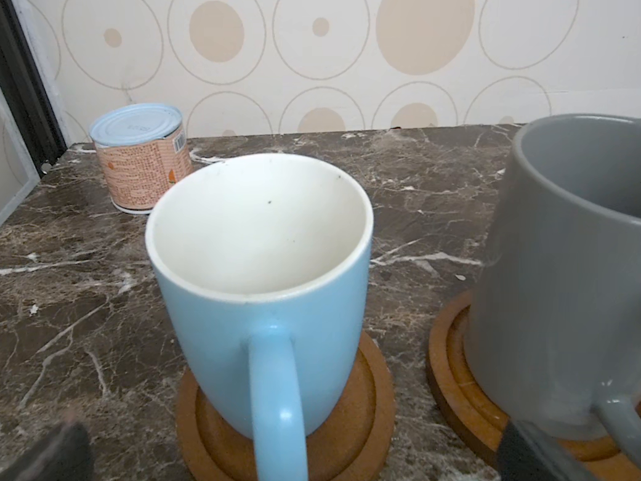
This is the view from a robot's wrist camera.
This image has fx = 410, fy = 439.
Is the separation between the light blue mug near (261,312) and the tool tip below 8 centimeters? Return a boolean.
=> true
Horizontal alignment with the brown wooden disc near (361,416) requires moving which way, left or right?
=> right
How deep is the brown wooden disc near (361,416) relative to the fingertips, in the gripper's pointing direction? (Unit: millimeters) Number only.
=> 73
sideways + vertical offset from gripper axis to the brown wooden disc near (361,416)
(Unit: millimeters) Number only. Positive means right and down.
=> [31, 85]
